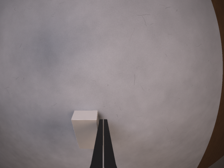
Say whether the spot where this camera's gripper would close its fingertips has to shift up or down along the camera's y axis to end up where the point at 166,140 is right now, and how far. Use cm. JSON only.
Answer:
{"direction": "down", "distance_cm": 5.5}

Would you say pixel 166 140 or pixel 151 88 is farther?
pixel 166 140

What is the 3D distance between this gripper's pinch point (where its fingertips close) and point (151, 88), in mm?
66

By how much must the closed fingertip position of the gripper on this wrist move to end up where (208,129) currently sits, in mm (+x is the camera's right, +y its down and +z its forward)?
(221, 55, 51)

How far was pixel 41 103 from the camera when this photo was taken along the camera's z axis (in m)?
0.125

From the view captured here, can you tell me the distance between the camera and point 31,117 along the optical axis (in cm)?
13.3

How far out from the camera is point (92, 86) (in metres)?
0.121

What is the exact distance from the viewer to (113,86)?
0.123m

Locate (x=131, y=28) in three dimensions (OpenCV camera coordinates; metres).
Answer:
(0.020, -0.053, 0.101)

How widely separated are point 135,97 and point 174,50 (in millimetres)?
70

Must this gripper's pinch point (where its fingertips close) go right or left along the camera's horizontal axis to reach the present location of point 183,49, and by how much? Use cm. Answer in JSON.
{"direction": "right", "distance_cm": 9.3}

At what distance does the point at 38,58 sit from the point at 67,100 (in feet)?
0.194

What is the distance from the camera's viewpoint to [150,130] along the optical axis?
0.152 m

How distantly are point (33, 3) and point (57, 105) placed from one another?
12.5cm

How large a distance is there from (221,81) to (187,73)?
0.305 ft

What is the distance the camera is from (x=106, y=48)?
10.7 centimetres

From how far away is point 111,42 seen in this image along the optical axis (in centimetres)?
10.5

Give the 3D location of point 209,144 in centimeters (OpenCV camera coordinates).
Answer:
(191.3, 115.2, 144.5)

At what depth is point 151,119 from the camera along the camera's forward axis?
0.470ft

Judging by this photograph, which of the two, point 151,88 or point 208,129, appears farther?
point 208,129

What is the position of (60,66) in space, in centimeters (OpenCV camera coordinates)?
(-5.3, -1.8, 11.0)

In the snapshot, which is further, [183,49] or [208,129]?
[208,129]

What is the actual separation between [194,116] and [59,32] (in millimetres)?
222

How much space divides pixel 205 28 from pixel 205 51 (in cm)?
3.0

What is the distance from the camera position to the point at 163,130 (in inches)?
6.09
